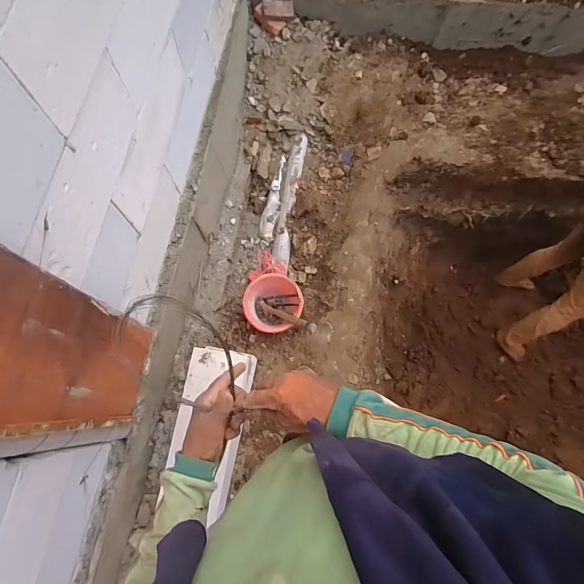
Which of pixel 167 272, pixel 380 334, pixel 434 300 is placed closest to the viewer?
pixel 167 272

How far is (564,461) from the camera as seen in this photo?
1.997m

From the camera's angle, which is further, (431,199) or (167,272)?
(431,199)

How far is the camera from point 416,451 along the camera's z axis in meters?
0.433

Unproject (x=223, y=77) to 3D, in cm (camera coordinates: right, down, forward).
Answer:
(-29.3, -89.9, 151.4)

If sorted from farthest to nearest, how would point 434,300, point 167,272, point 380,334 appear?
1. point 434,300
2. point 380,334
3. point 167,272

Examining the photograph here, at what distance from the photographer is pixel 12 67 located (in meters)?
0.546

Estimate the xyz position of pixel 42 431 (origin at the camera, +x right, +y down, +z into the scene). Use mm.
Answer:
(-479, 267, 654)

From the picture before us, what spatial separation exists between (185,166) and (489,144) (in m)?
1.364

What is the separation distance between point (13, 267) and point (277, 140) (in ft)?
4.853

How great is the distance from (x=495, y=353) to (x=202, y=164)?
1.799m

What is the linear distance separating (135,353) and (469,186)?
1.628 m

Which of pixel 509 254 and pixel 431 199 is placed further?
pixel 509 254

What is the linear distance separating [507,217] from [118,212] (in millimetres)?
1862

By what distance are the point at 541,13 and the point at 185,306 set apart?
2.001 meters

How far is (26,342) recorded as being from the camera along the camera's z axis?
2.031 feet

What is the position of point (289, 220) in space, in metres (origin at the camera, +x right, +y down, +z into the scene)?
(-0.021, -0.333, 1.690)

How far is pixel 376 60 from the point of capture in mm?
1814

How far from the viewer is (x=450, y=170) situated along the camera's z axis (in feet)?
5.680

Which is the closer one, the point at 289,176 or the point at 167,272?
the point at 167,272

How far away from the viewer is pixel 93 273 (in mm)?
832

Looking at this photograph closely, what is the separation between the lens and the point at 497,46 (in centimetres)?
181.3

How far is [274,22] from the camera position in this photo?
176.1 cm
